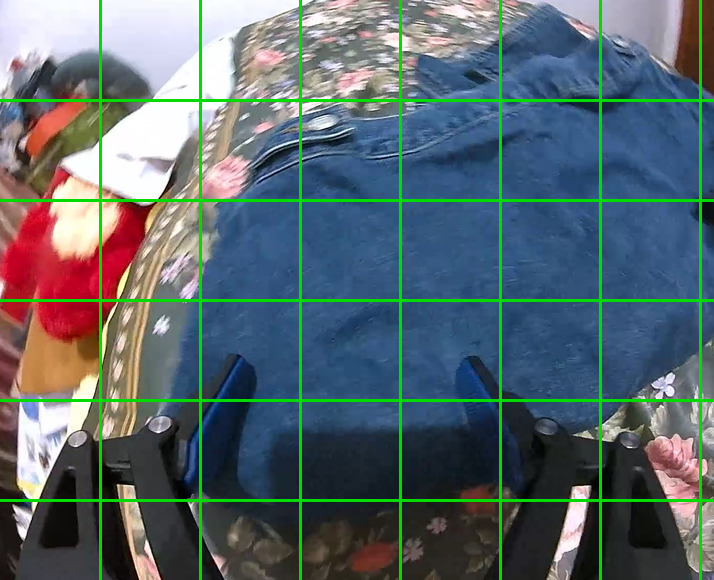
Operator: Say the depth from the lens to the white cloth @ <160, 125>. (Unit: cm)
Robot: 35.1cm.
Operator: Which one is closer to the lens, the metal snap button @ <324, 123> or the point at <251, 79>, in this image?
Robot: The metal snap button @ <324, 123>.
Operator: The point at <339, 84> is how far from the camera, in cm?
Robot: 33.9cm.
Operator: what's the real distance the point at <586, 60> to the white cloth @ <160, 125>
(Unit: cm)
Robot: 51.4cm.
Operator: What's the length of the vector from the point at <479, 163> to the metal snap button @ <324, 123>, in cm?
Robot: 10.3cm.
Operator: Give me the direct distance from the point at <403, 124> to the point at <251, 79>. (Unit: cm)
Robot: 30.8cm.
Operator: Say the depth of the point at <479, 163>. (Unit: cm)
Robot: 17.7cm.
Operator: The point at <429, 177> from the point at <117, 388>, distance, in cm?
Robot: 22.9cm.
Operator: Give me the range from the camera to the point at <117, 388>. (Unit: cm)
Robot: 14.5cm.
